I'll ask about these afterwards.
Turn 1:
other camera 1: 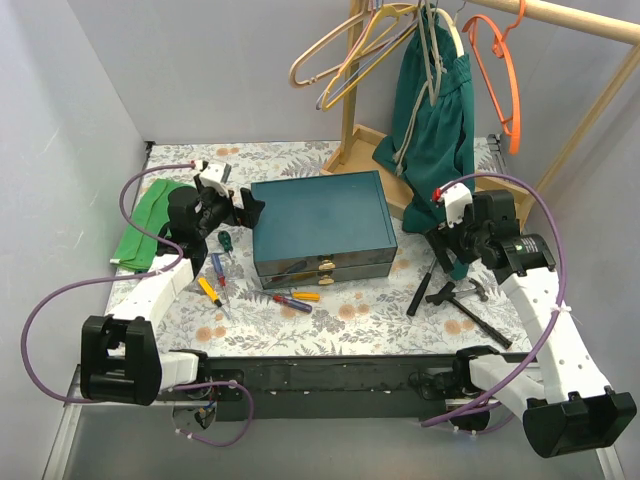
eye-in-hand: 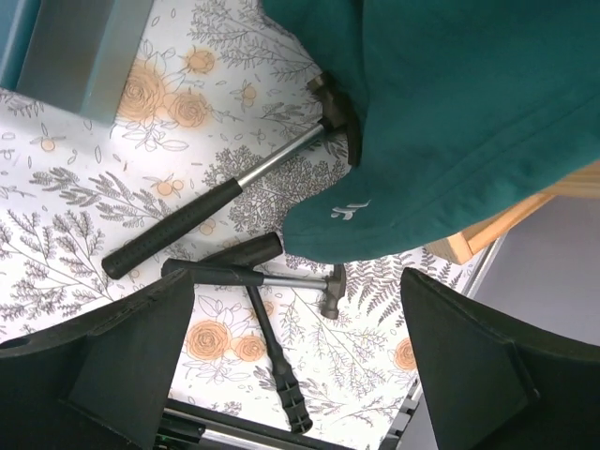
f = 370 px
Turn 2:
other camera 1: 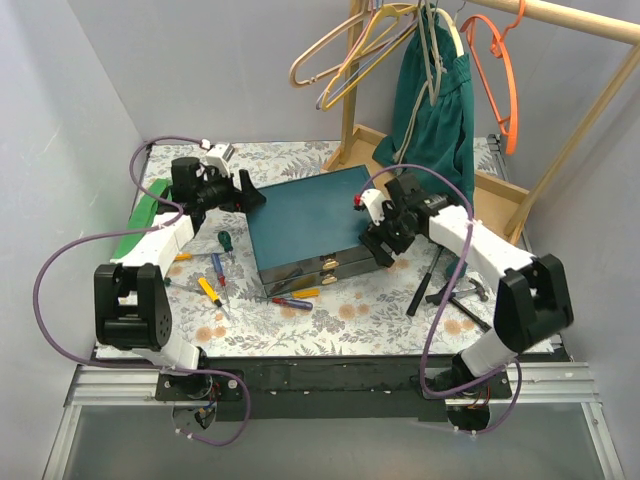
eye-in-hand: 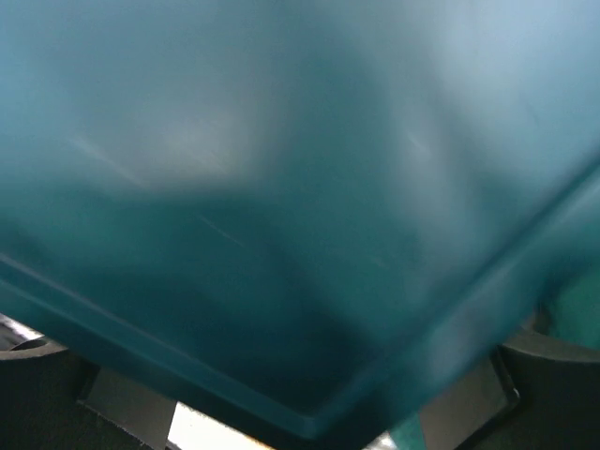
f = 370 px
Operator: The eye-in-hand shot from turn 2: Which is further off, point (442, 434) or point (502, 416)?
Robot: Point (442, 434)
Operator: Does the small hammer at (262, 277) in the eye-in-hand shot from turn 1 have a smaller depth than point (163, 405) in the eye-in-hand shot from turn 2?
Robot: No
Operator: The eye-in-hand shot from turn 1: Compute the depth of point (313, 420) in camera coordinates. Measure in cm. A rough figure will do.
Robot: 38 cm
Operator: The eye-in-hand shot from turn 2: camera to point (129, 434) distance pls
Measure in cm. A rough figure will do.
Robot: 9 cm
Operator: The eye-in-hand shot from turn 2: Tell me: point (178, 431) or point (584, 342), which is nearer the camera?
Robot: Point (584, 342)
